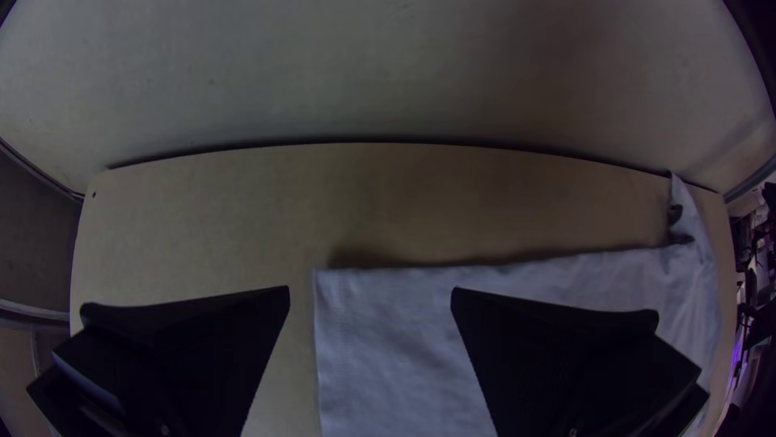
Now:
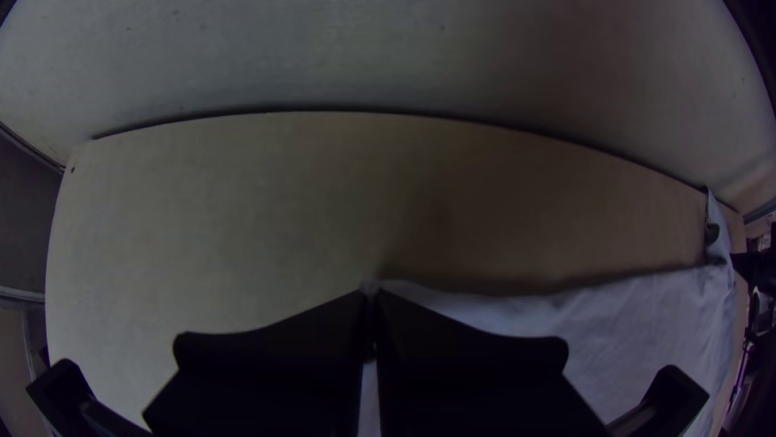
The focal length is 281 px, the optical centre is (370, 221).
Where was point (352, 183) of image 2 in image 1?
[329, 198]
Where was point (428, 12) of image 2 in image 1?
[378, 65]
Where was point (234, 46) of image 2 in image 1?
[235, 96]
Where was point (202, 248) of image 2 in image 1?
[219, 252]
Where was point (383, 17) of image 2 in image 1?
[345, 71]
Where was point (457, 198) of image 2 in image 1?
[408, 204]
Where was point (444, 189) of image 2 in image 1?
[398, 198]
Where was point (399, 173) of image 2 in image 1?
[364, 189]
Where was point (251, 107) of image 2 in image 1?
[249, 141]
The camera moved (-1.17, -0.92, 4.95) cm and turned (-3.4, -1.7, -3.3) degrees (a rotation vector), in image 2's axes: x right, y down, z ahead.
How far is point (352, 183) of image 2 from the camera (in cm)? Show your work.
In image 1: (329, 198)
Lens distortion: small
Corrected for the turn = (329, 198) rotated by (3.4, 1.7, 3.3) degrees = (339, 179)
Parallax in x = 339 - 352 = -13 px
Pixels from centre = 339 - 370 = -31 px
Depth = (focal length * move right - pixels from centre * move ahead) / parallax = (281 * (-1.17) - (-31) * 4.95) / (-13) = (-328.77 - (-153.45)) / (-13) = -175.32 / (-13) = 13.5 cm
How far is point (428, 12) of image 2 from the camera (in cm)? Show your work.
In image 1: (378, 65)
Lens distortion: too large to triangulate
Estimated depth ≈ 10.4 cm
